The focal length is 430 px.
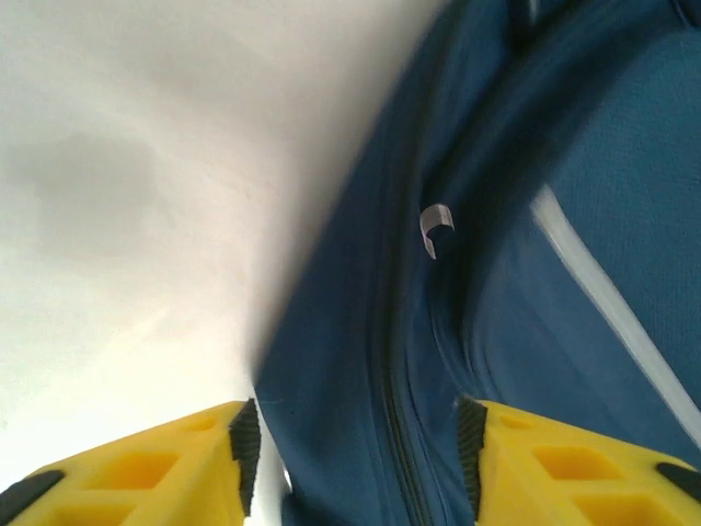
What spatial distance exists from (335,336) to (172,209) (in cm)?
7.8

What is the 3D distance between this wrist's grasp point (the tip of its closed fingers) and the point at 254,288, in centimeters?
7.5

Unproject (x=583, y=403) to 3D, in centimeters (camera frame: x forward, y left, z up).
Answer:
(20.5, -11.2, -6.8)

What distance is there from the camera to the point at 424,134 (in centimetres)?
16.6

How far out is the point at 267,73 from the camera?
14.3 cm

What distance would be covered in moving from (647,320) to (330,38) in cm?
19.3

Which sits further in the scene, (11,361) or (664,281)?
(664,281)

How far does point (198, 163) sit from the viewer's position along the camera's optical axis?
0.14 m

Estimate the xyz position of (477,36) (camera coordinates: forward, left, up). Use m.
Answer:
(0.166, -0.049, 0.087)

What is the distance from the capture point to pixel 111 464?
66mm

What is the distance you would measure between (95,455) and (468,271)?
147 mm

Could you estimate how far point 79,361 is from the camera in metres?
0.13

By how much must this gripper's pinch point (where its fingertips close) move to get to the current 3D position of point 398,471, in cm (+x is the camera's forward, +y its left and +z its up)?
(9.4, -1.9, -5.7)

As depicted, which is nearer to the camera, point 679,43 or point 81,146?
point 81,146

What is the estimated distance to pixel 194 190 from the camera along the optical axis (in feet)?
0.45

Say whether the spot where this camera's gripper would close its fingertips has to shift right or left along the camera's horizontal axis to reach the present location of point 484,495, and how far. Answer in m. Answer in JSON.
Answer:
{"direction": "right", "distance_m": 0.023}

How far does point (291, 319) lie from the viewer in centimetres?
16.5

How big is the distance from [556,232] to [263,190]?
127 mm

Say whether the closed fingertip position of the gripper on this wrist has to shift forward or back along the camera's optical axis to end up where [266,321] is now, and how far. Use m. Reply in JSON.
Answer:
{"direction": "forward", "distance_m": 0.066}

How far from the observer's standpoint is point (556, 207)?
18.4 cm

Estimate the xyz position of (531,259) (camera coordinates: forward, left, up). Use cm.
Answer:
(18.5, -7.8, 0.1)

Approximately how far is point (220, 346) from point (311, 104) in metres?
0.09

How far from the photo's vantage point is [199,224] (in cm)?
14.1
